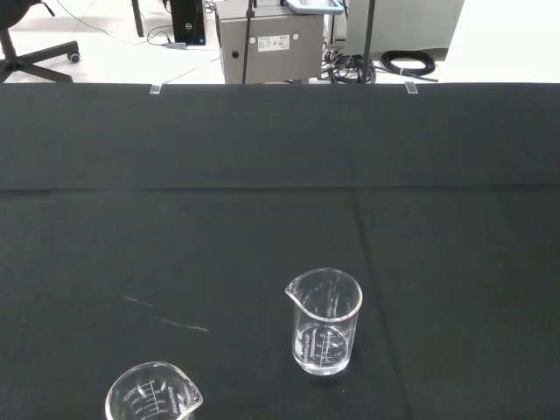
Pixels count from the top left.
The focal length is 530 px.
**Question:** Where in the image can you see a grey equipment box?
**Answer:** (270,44)

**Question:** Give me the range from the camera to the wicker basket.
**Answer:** not visible

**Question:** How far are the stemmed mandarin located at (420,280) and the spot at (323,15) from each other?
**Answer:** no stemmed mandarin visible

